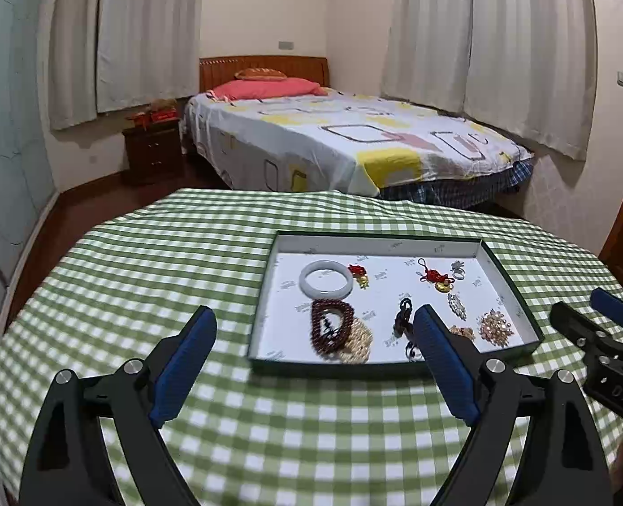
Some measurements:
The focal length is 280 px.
Please compare point (495, 268) and point (279, 61) and say which is nearer to the camera.

point (495, 268)

Estimate how far point (127, 200) lies from point (143, 273) in the physical scene. In cm, please.

approximately 174 cm

Given point (206, 95) and point (292, 309), return the one closer to the camera.

point (292, 309)

From where the camera is, is point (143, 273) the more distant one compared to point (127, 200)?

no

How far into the scene is point (114, 74), counting from the camera (cm)?

approximately 139 cm

Tell me the distance between point (292, 309) and point (206, 95). In cm, please.

approximately 221 cm

